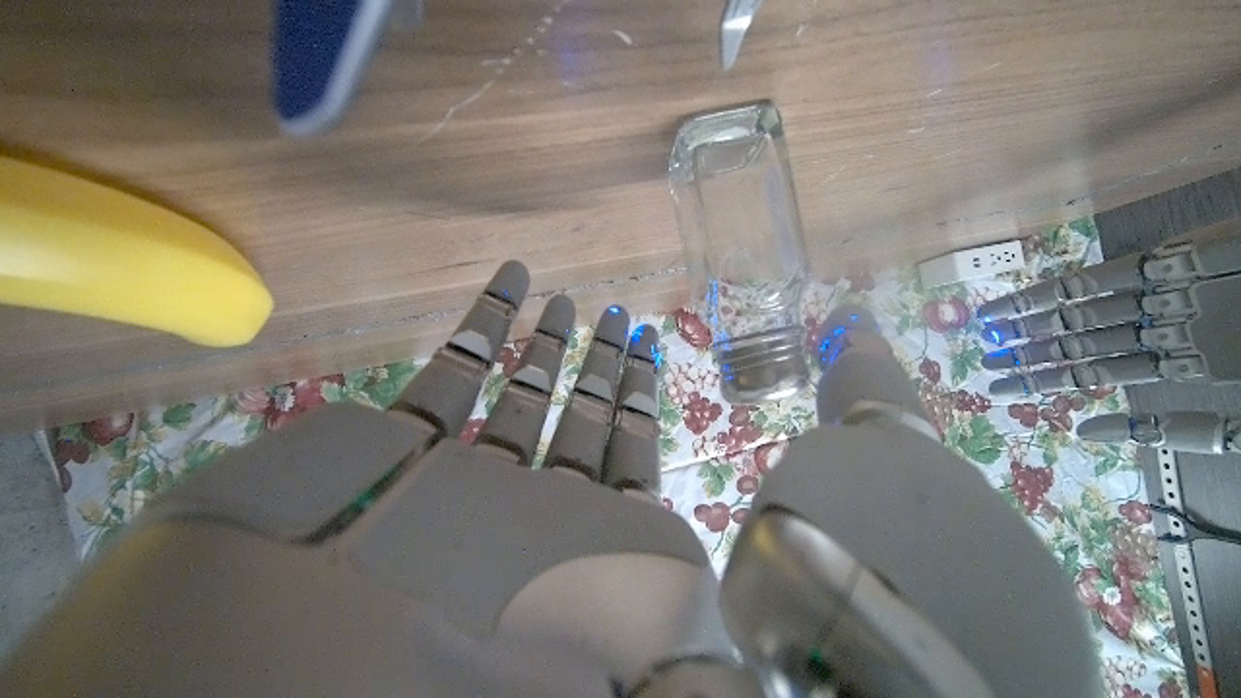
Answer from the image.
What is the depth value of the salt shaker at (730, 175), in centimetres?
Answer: About 15 centimetres.
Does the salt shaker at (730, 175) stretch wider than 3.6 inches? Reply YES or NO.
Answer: NO.
